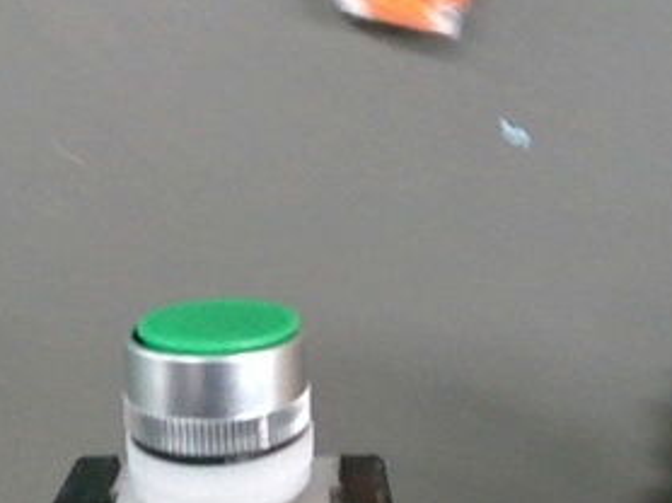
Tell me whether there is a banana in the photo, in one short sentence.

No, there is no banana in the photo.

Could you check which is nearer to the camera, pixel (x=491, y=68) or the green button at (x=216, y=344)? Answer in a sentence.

Looking at pixel (x=491, y=68) and the green button at (x=216, y=344), the camera sits closer to the green button at (x=216, y=344).

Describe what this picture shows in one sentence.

A green push button with a silver metal ring and a white base sits at the bottom of the view above a plain grey surface, with a small pale blue scrap and part of an orange and white item farther up.

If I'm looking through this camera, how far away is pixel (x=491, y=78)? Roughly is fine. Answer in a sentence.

From the viewpoint of this photo, pixel (x=491, y=78) is 13 in away.

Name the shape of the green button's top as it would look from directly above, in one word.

Circle

